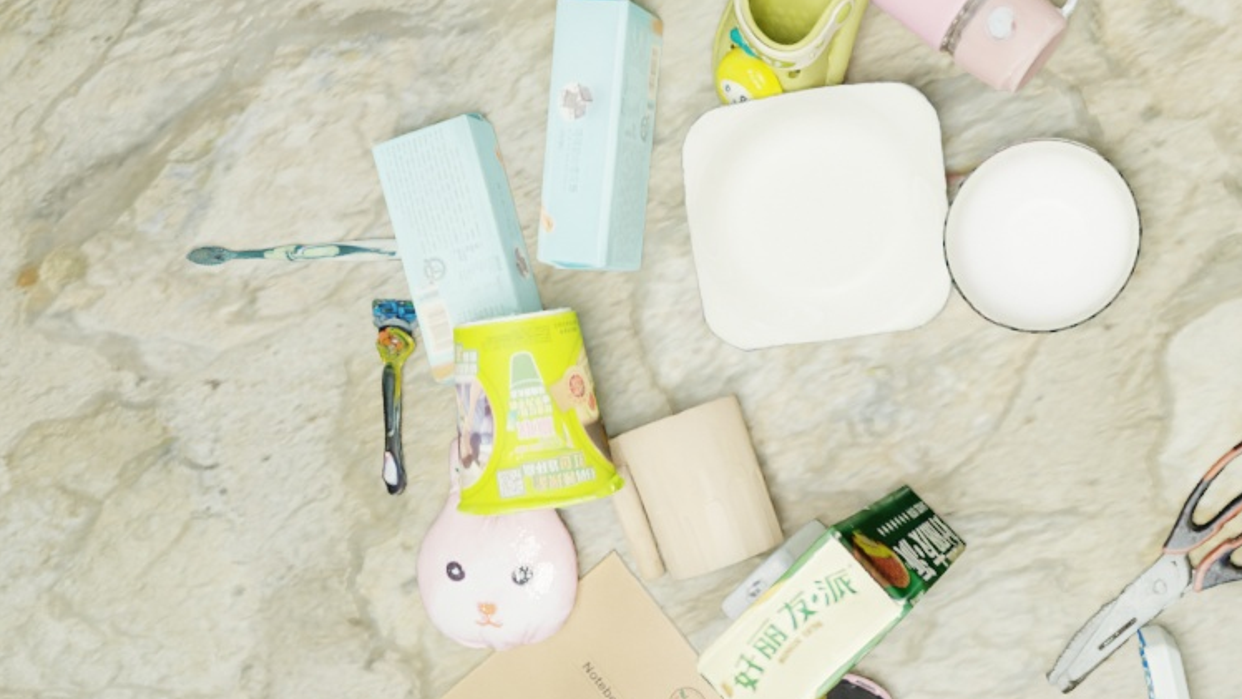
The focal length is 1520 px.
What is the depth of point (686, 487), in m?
0.980
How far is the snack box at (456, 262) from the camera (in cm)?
105.5
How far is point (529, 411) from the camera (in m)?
0.929
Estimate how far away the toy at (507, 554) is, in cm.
107.4
